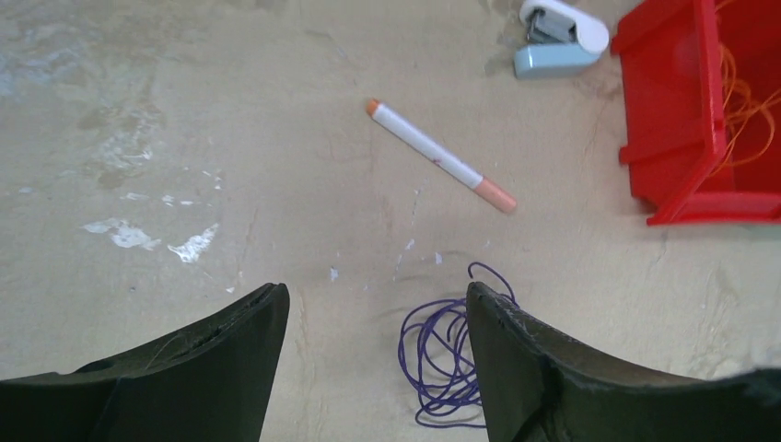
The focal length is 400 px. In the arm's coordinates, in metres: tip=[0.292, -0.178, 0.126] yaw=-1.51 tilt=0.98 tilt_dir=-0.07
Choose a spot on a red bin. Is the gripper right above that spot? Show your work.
Red bin: pixel (670, 36)
Going straight down, the gripper lands at: (349, 286)
Error right in the image ~ 0.211 m
Error up in the image ~ 0.169 m
Image right, in the arm's axes = (cos(yaw), sin(yaw)) = (cos(-1.51), sin(-1.51)) = (0.061, -0.998)
Image up, in the arm's axes = (-sin(yaw), cos(yaw)) = (0.998, 0.061)
Move = error right * image right + error up * image up = 0.211 * (0.061, -0.998) + 0.169 * (0.998, 0.061) = (0.182, -0.200) m
Goal = tip + move = (0.292, -0.178) + (0.182, -0.200) = (0.474, -0.378) m
Distance to move = sqrt(0.182**2 + (-0.200)**2) = 0.270 m
Lined up (within 0.02 m)? 0.270 >= 0.02, so no
